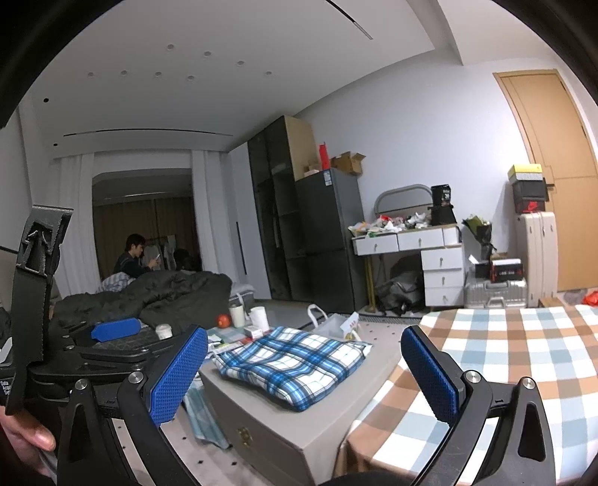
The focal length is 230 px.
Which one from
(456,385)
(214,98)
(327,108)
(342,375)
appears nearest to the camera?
(456,385)

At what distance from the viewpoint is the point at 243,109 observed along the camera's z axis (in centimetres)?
209.5

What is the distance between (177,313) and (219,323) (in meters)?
0.257

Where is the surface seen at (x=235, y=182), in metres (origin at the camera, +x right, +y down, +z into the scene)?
(-0.901, -0.972, 2.779)

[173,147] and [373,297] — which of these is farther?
[173,147]

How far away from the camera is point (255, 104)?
206.4cm

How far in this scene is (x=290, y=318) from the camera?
2.138m

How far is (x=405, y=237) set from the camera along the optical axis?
5.306 feet

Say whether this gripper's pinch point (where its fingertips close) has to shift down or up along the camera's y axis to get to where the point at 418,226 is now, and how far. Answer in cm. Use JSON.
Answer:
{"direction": "up", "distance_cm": 26.9}

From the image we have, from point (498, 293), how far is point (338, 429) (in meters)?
1.314

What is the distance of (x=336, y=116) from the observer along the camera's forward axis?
2217 millimetres

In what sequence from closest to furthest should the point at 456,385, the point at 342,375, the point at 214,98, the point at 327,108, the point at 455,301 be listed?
the point at 456,385
the point at 342,375
the point at 455,301
the point at 214,98
the point at 327,108

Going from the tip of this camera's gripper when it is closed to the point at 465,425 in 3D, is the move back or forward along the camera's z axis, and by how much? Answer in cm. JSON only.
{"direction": "back", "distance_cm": 8.1}

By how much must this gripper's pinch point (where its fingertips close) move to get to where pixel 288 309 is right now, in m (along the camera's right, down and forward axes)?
(-0.179, 0.513, 2.285)

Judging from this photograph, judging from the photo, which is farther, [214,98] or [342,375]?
[214,98]

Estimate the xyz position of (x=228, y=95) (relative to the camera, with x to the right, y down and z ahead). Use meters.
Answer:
(-0.763, -1.610, 1.795)

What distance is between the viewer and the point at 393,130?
1868mm

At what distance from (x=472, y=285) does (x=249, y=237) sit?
7.768 ft

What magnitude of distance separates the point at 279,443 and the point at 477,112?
95.24 inches

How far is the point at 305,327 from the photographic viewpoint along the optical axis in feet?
6.145

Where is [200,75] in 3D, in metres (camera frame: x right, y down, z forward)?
(-0.910, -1.575, 1.378)

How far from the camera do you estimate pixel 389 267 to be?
6.733 ft

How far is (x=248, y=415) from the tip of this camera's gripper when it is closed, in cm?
31.6

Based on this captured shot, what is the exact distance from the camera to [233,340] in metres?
0.927

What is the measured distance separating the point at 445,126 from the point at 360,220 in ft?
4.108

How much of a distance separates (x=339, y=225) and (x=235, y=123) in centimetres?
178.2

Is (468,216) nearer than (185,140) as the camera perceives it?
Yes
